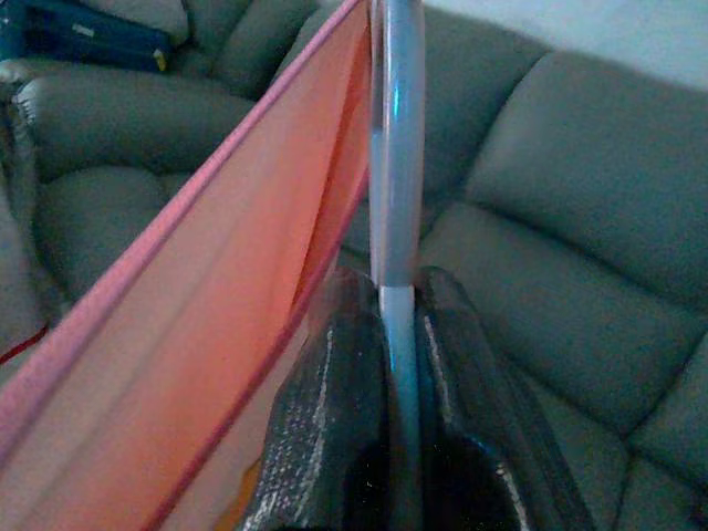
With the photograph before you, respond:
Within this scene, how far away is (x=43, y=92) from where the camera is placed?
0.84 m

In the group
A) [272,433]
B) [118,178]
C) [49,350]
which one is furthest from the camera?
[118,178]

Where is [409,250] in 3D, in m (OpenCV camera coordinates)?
(0.010, -0.002, 0.079)

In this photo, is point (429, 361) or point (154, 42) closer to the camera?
point (429, 361)

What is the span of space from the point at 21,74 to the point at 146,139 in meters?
0.24

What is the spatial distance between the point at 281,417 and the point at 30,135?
3.285ft

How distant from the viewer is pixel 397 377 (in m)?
0.07

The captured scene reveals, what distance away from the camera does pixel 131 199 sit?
2.708ft

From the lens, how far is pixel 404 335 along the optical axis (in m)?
0.07

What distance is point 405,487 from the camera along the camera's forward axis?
0.07 metres

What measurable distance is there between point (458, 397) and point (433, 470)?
0.040ft

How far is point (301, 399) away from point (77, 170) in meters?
0.98

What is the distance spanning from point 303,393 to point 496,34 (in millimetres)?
951

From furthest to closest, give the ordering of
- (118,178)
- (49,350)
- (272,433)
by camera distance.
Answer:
(118,178) > (49,350) > (272,433)

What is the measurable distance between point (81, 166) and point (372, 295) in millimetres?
968

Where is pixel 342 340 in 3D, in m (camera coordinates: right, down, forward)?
(-0.002, 0.012, 0.069)

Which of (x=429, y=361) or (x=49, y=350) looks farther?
(x=49, y=350)

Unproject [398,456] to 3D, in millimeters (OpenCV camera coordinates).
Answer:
(7, 30, 68)

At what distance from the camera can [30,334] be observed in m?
0.79

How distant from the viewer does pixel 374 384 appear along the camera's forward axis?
0.06m

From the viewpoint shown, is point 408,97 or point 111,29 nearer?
point 408,97

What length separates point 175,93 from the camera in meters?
0.97

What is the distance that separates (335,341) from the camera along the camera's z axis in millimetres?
69
